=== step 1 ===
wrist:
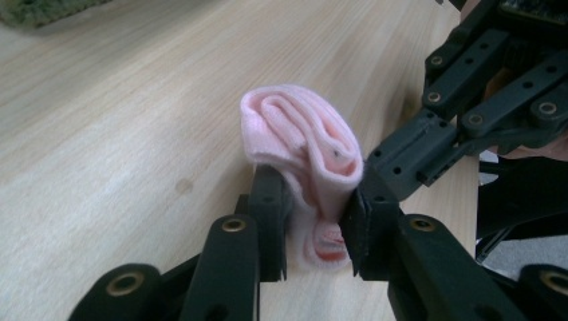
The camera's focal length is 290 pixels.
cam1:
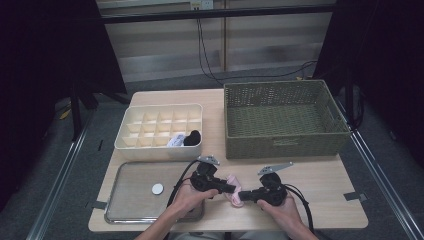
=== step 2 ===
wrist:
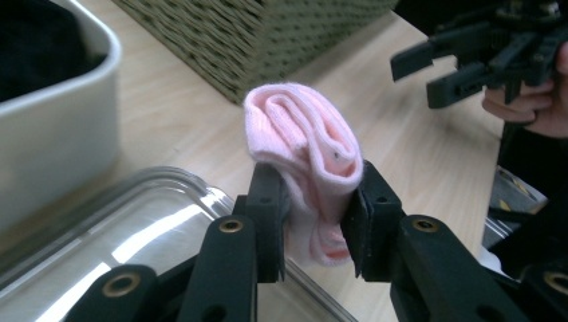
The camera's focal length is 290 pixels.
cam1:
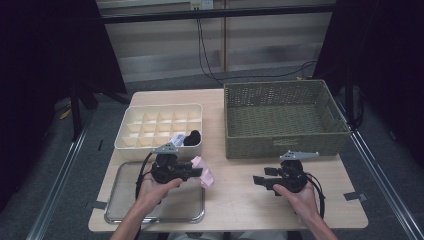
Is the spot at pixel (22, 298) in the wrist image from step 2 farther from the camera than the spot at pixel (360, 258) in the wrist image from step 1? yes
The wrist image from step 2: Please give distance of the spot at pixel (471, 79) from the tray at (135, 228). about 251 millimeters
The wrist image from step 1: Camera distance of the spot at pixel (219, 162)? about 117 millimeters
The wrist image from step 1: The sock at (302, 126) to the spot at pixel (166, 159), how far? about 54 millimeters
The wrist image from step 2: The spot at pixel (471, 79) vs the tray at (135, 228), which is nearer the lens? the tray at (135, 228)
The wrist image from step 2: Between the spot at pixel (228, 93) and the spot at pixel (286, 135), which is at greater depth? the spot at pixel (228, 93)
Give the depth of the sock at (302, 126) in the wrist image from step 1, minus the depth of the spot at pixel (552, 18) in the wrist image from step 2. -132 millimeters
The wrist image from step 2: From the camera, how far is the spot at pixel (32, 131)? about 107 millimeters
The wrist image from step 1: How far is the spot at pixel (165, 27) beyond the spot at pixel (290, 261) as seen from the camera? about 37 millimeters
